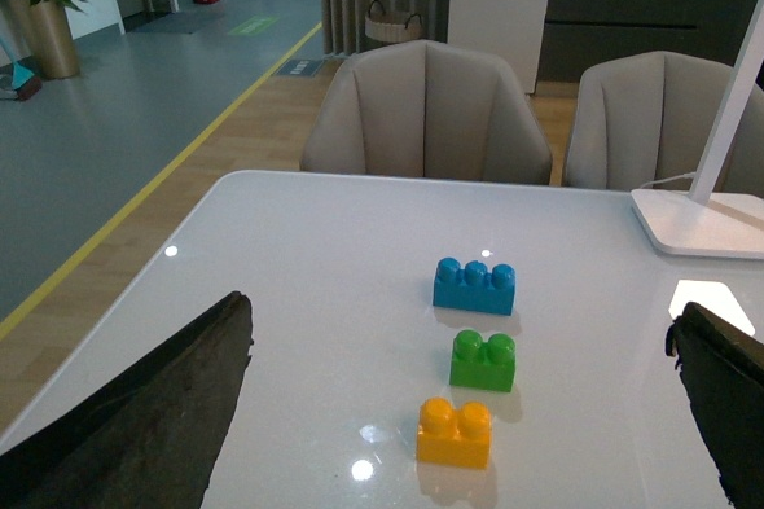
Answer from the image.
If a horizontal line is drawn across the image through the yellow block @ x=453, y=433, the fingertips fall above it.
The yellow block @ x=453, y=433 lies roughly 37.0 cm from the fingertips.
